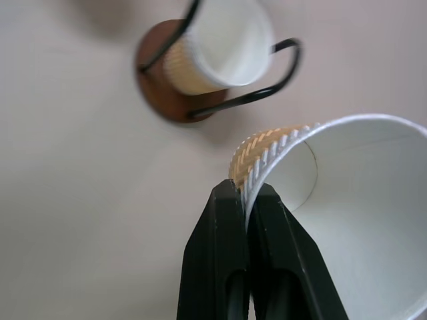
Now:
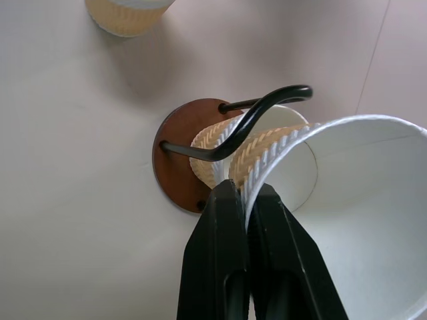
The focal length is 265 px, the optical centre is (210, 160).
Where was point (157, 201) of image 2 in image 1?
[151, 122]
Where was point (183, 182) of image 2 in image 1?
[169, 98]
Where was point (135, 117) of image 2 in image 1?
[108, 50]
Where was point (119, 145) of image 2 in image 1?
[103, 78]
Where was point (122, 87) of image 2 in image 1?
[88, 24]
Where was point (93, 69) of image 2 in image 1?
[57, 13]
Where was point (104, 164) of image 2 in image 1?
[95, 97]
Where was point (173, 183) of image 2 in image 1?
[160, 101]
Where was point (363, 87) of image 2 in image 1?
out of view
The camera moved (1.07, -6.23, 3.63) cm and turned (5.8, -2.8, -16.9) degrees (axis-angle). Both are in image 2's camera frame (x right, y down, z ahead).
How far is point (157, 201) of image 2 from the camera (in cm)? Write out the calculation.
In image 1: (151, 122)
Lens distortion: small
Corrected for the turn = (151, 122) rotated by (-5.8, 2.8, 16.9) degrees = (174, 136)
Parallax in y = 136 - 201 = -65 px
Pixels from centre = 136 - 160 = -24 px
Depth = (focal length * move down - pixels from centre * move ahead) / parallax = (265 * (-6.23) - (-24) * 3.63) / (-65) = (-1650.95 - (-87.12)) / (-65) = -1563.83 / (-65) = 24.1 cm
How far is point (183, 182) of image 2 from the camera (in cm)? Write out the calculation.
In image 1: (169, 98)
Lens distortion: small
Corrected for the turn = (169, 98) rotated by (-5.8, 2.8, 16.9) degrees = (198, 119)
Parallax in y = 119 - 182 = -63 px
Pixels from centre = 119 - 160 = -41 px
Depth = (focal length * move down - pixels from centre * move ahead) / parallax = (265 * (-6.23) - (-41) * 3.63) / (-63) = (-1650.95 - (-148.83)) / (-63) = -1502.12 / (-63) = 23.8 cm
